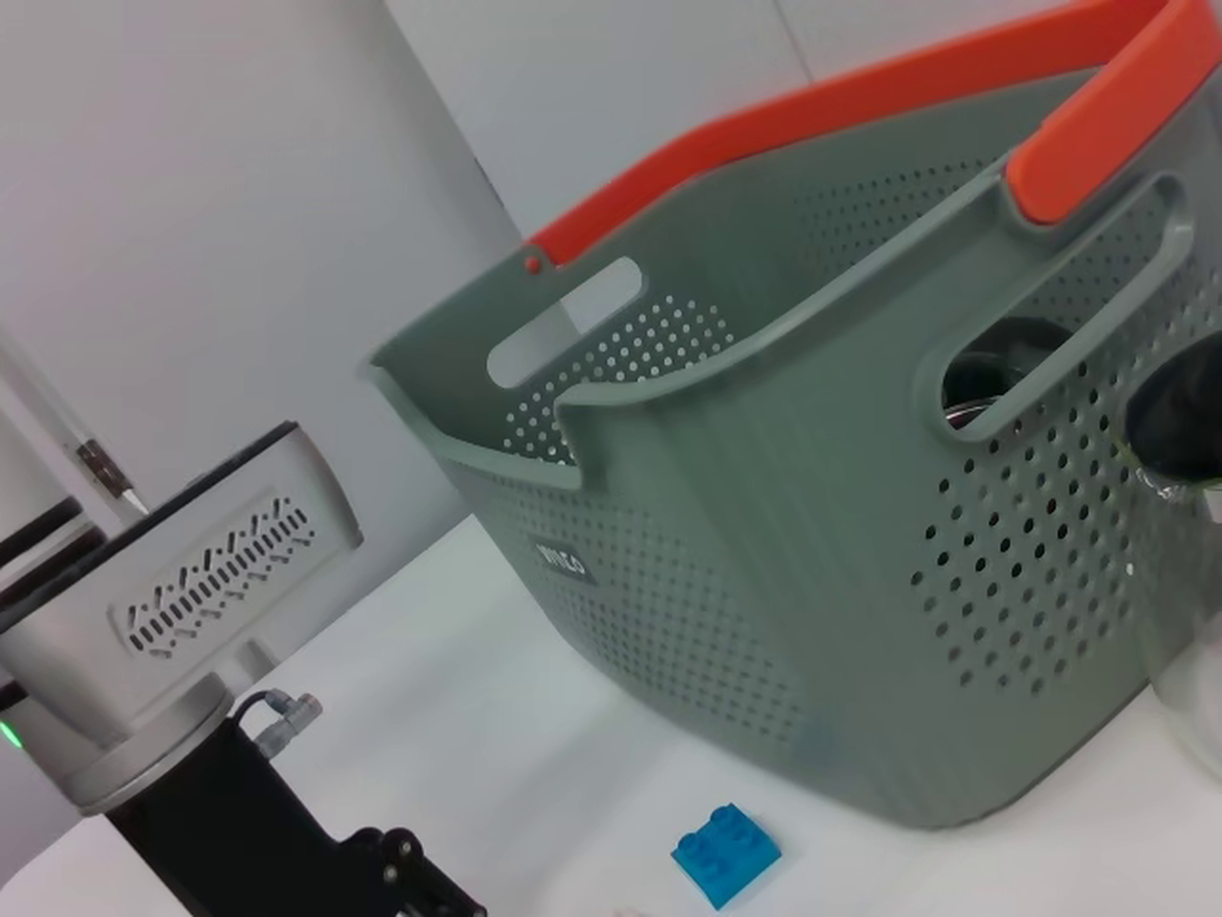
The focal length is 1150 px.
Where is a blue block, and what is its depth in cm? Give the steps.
Position in the image: (724, 853)
Edges: (694, 880), (759, 824)
Size in pixels = sqrt((759 - 694)^2 + (880 - 824)^2) = 86 px
Physical size ≈ 3.1 cm
Depth = focal length * physical size / size in pixels = 1150 * 3.1 / 86 = 41.5 cm
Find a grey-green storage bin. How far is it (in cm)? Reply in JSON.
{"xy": [762, 556], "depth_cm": 34.8}
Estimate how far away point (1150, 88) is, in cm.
34.5
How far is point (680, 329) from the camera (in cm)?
69.3
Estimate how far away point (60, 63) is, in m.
0.75
